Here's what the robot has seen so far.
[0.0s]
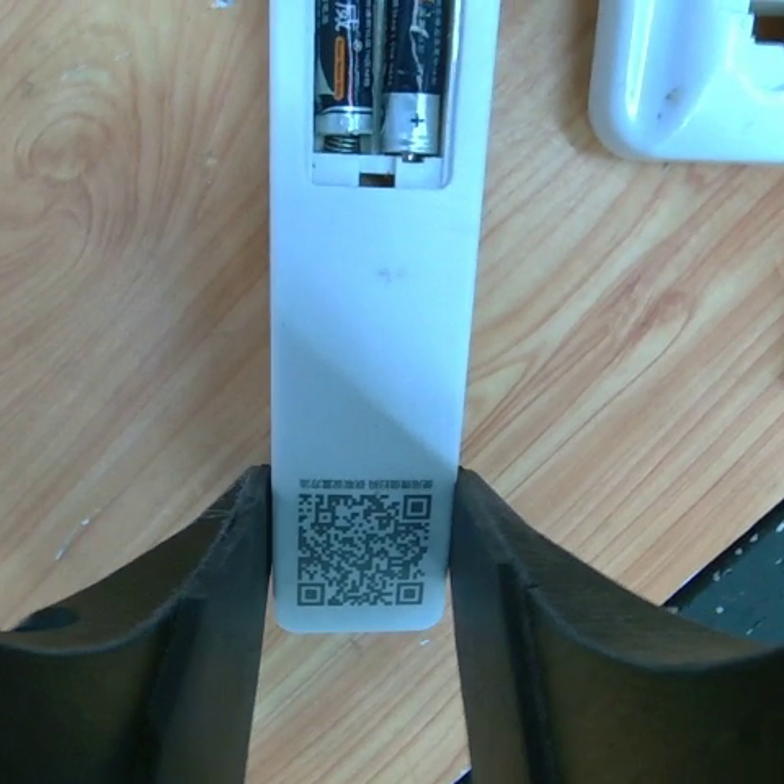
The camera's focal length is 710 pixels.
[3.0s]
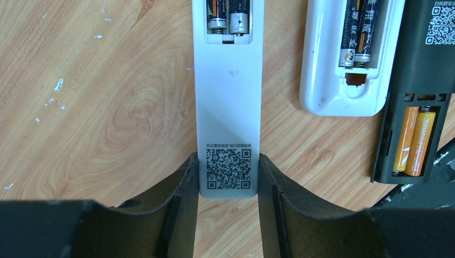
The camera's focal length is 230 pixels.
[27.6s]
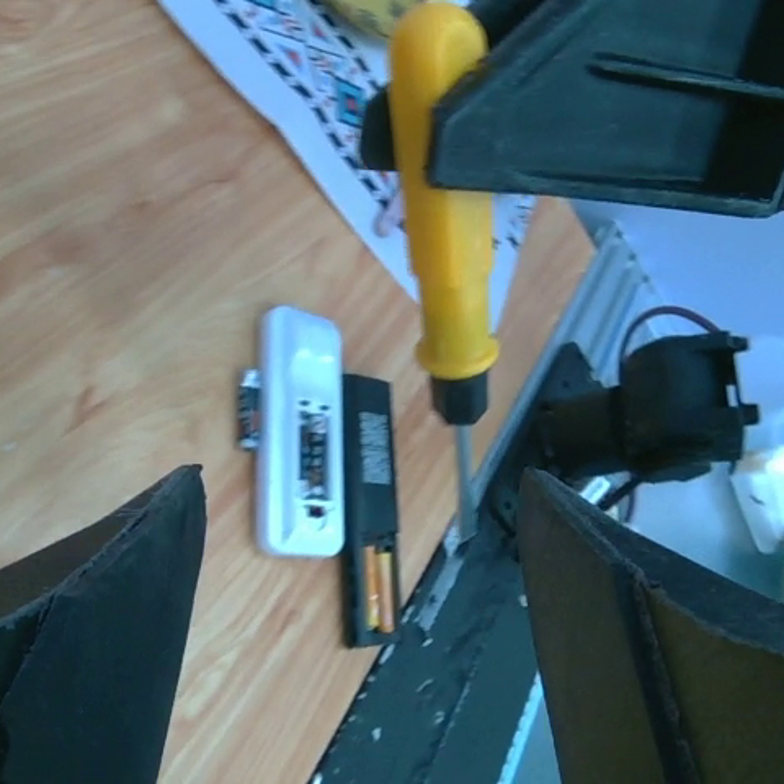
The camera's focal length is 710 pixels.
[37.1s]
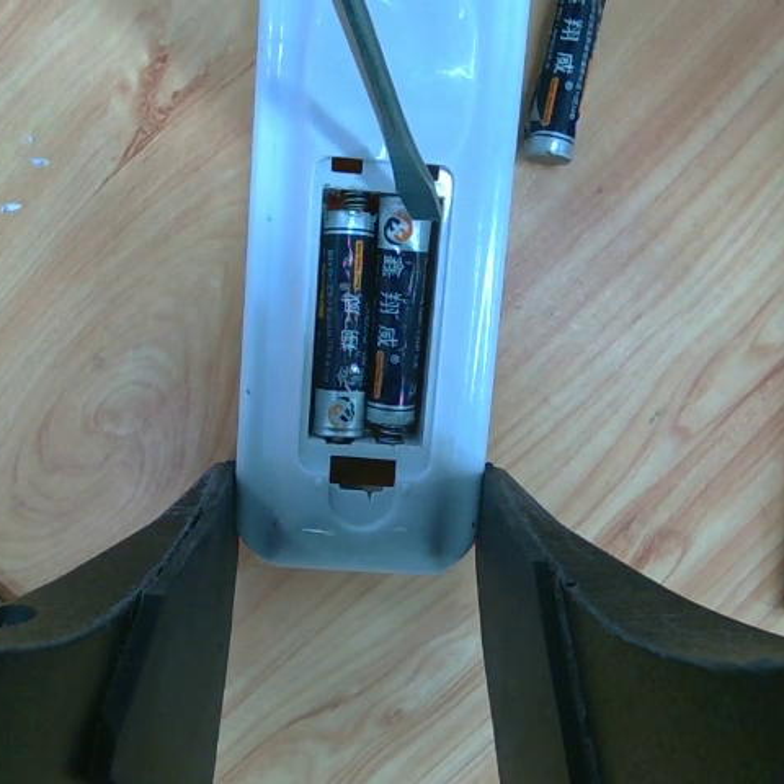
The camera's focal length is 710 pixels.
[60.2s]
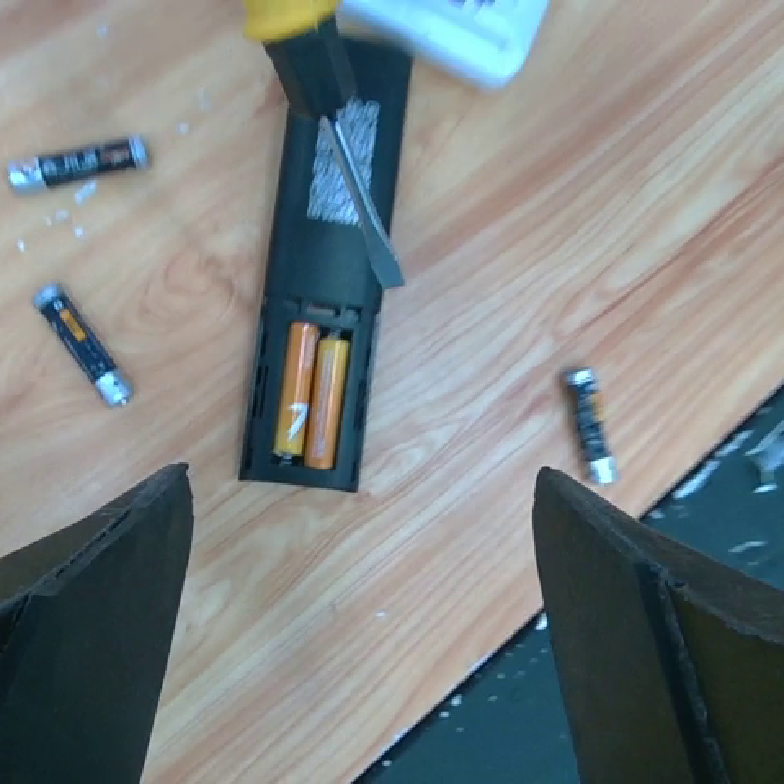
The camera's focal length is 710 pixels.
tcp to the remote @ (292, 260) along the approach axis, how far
About 0.097 m.
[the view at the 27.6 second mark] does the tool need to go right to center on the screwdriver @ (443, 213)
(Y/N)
Y
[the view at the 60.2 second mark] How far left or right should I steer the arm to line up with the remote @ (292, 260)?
Something like 0.023 m to the left.
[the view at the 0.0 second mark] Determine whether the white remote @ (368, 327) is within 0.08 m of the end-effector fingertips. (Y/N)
Y
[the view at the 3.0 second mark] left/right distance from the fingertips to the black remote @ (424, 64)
0.110 m to the right.
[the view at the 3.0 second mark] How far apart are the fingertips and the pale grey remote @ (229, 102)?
Around 0.042 m to the pale grey remote @ (229, 102).
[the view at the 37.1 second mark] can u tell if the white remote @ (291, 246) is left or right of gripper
Left, as far as I can tell.
